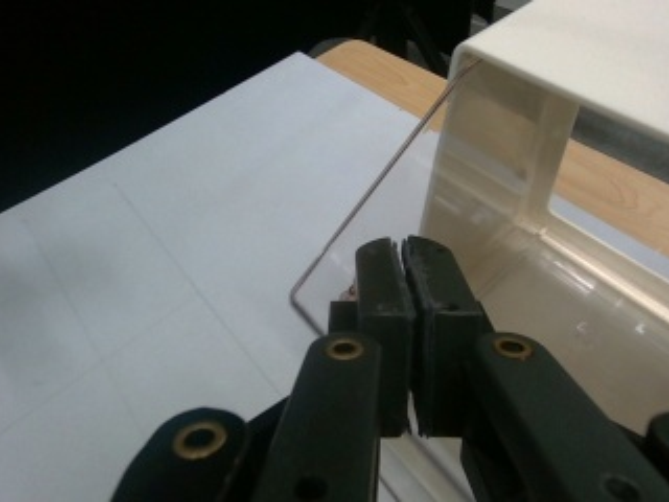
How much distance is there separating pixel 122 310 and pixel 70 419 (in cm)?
9.3

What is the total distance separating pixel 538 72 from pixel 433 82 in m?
0.482

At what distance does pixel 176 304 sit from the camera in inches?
15.72

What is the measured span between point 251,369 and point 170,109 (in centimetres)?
74.8

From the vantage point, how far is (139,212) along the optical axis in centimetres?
47.5

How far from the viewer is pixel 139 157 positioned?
530 mm

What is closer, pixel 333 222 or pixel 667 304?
pixel 667 304

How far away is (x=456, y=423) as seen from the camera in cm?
7.7

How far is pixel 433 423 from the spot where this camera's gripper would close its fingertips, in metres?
0.042

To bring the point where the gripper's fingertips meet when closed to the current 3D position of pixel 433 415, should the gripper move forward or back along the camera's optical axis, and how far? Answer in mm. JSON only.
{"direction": "back", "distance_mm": 35}

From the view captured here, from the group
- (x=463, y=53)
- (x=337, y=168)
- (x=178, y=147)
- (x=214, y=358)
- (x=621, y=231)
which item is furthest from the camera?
(x=178, y=147)

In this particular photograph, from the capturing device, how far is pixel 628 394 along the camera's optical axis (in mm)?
182

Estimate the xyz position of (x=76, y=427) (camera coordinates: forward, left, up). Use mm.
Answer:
(346, 191, -131)

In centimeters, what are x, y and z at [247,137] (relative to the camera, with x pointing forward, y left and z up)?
(52.6, 9.8, 13.0)

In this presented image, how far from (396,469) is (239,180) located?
0.320 m

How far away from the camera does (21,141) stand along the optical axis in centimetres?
78.1

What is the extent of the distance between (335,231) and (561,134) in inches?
9.98

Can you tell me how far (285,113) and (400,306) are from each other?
0.495 m

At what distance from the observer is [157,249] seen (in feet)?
1.448

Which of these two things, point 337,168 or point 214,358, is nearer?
point 214,358

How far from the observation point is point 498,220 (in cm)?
22.0

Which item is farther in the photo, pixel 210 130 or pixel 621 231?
pixel 210 130

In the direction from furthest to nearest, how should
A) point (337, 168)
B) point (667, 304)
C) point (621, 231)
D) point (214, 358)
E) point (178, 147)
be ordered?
point (178, 147) → point (337, 168) → point (621, 231) → point (214, 358) → point (667, 304)

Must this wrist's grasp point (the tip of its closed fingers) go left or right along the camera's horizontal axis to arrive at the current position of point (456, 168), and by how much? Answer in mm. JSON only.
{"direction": "right", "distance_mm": 31}

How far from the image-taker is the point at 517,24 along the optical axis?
134mm

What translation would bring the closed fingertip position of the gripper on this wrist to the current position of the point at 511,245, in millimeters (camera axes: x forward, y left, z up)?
(116, -76, 9)

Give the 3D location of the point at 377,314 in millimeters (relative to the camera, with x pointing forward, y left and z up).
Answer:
(80, -8, -11)
